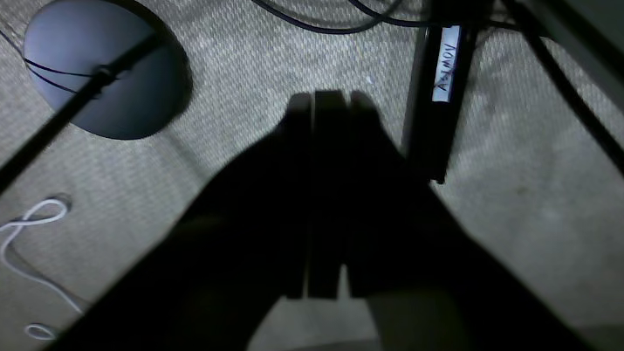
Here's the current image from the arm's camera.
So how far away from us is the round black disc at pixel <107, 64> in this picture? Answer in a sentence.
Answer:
The z-distance from the camera to the round black disc at pixel <107, 64> is 0.730 m.
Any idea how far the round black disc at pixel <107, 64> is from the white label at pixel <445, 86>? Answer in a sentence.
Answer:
From the round black disc at pixel <107, 64> to the white label at pixel <445, 86> it is 0.510 m.
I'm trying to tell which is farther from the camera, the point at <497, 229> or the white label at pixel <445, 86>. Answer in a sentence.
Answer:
Measured from the camera, the farther of the point at <497, 229> and the white label at pixel <445, 86> is the point at <497, 229>.
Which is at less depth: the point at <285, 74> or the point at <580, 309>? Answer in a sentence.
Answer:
Between the point at <285, 74> and the point at <580, 309>, the one more in the foreground is the point at <285, 74>.
